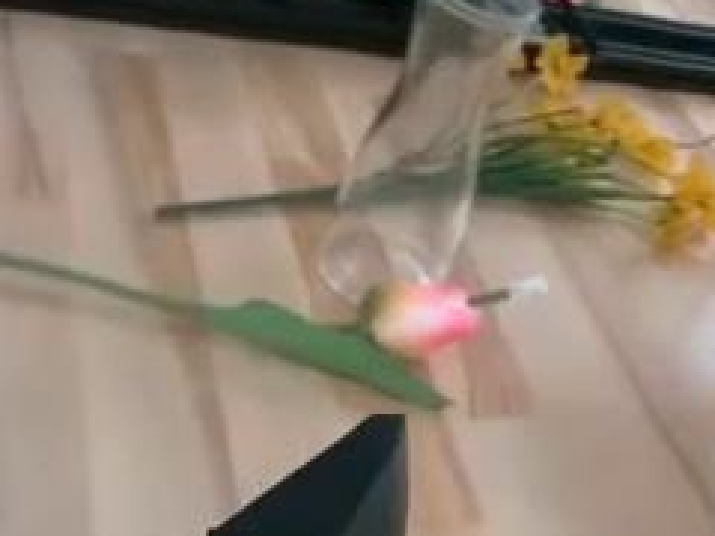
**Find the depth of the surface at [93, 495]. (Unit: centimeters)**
About 32.5 cm.

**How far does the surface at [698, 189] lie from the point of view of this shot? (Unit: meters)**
Roughly 0.526 m.

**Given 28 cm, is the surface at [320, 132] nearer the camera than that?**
No

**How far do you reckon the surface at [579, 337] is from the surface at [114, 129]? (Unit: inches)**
Close to 9.3 in.

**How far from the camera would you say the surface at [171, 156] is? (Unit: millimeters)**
Maybe 467 mm.

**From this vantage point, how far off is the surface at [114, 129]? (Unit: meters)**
Estimated at 0.472 m.

